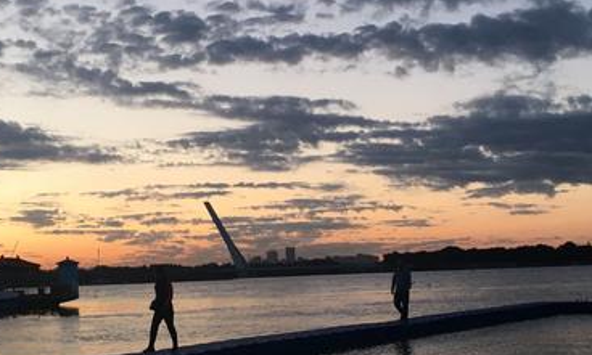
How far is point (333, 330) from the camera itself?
2441 cm

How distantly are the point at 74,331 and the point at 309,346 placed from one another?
148 feet

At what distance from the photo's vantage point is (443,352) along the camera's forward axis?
22741mm

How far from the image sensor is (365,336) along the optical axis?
82.5ft

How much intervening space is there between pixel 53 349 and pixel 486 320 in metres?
24.5

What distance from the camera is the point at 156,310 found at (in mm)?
20080

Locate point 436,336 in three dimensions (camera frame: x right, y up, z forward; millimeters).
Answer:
(4130, -4700, 27829)

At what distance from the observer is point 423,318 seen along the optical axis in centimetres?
2868

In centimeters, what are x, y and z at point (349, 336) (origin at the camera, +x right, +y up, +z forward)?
(139, -416, 2448)

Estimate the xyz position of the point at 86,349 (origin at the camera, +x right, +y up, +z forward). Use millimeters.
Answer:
(-10429, -8567, 45596)

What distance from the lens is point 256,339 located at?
2186 cm

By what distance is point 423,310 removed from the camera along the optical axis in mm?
77682

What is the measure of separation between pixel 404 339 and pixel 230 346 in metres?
7.56

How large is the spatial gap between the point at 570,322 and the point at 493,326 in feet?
10.4

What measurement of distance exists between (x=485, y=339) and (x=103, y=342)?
94.2ft

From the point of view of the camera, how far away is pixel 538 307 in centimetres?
3507

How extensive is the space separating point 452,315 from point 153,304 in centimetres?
1260

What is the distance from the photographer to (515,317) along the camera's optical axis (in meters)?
33.3
